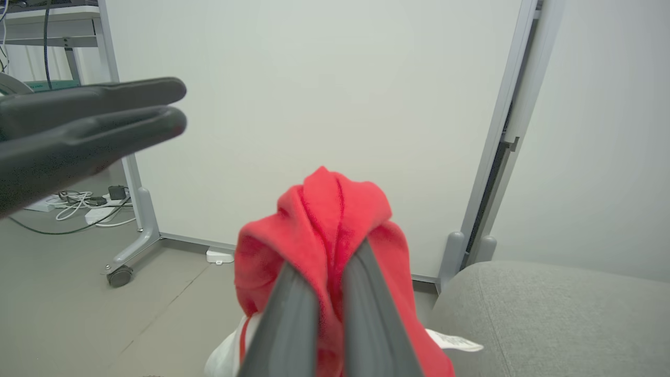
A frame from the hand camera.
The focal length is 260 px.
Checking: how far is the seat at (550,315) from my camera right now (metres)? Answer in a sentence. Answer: Seen from the camera, the seat at (550,315) lies at a depth of 0.304 m.
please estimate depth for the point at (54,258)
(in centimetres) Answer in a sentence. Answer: In this image, the depth of the point at (54,258) is roughly 82.4 cm.
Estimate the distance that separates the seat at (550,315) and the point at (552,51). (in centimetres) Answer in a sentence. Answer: The seat at (550,315) and the point at (552,51) sit about 49.8 cm from each other.
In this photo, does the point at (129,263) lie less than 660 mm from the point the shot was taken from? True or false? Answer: false
